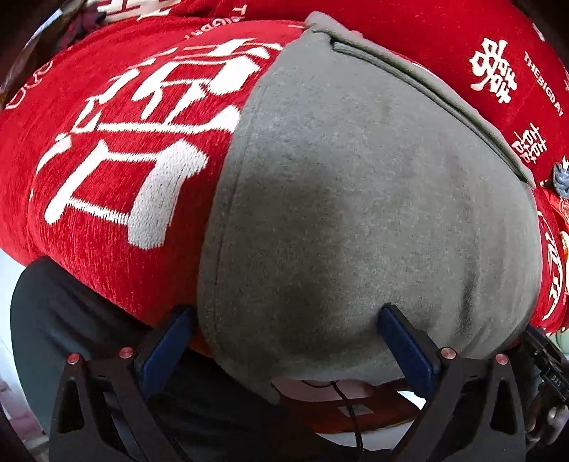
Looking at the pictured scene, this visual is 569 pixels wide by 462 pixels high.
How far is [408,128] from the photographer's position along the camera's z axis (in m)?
0.119

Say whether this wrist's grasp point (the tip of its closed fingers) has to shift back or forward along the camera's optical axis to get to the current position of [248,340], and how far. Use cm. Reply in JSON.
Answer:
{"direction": "back", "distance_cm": 4.1}

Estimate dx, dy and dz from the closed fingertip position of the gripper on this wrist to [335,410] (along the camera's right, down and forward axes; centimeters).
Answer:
(7.8, 23.4, 13.9)

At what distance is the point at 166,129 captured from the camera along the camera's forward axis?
93mm

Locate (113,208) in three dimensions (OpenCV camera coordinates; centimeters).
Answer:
(-8.0, -1.6, 7.8)

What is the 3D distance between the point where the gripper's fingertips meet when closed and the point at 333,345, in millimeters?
45

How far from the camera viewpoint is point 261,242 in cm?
9.2

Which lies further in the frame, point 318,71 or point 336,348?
point 318,71

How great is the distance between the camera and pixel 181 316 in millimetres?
83

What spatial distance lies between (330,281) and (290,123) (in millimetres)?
78

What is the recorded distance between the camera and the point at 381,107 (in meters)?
0.120

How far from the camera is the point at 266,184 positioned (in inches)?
3.65

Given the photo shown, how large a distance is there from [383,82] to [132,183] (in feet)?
0.650

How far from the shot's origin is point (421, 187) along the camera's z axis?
4.25 inches

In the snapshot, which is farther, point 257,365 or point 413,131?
point 413,131

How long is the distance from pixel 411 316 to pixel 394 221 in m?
0.052

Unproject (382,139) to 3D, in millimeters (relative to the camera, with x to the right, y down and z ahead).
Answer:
(55, -60, 109)

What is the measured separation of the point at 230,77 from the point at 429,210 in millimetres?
146

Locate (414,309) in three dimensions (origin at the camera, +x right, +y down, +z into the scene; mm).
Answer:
(69, 36, 101)

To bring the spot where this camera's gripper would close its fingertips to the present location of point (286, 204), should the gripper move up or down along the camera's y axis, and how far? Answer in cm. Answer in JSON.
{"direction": "up", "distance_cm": 5.1}

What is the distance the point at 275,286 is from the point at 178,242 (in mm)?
45

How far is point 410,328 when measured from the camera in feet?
0.263

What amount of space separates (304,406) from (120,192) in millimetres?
369

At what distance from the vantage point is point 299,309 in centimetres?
9.2
